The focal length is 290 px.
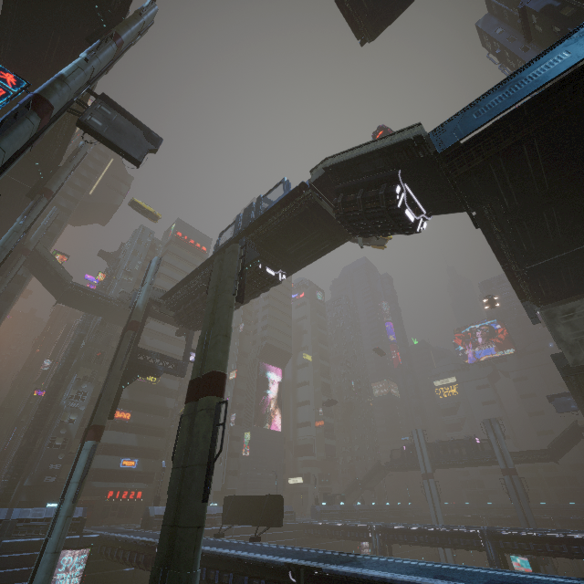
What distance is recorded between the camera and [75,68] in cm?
1409

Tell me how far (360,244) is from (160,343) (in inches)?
1722

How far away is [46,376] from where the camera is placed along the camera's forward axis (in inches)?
2243

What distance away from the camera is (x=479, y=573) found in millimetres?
11867

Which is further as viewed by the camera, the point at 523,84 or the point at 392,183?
the point at 392,183

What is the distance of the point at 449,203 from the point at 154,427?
163ft

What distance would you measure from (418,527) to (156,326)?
49822mm

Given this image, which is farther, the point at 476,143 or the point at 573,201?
the point at 573,201

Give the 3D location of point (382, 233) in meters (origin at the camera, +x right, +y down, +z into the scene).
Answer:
(5.04, -3.27, 16.22)

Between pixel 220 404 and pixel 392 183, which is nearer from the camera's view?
pixel 220 404

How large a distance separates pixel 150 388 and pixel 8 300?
2345 cm

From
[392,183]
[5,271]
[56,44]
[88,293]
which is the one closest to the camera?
[392,183]

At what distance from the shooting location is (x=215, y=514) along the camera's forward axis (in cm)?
3834

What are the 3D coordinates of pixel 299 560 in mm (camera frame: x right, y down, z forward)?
(387, 13409, 14570)

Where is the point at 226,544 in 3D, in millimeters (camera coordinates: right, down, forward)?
(-4563, 17646, 20422)

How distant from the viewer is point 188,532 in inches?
387

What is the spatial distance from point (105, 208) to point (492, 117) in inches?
2863

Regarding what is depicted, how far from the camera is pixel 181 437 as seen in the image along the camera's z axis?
12484 mm

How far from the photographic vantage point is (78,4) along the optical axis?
19297mm

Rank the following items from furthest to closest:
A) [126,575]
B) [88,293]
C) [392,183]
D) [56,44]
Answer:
[88,293] → [126,575] → [56,44] → [392,183]

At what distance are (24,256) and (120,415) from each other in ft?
80.8

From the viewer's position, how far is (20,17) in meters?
19.8

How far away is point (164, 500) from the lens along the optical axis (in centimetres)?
4319
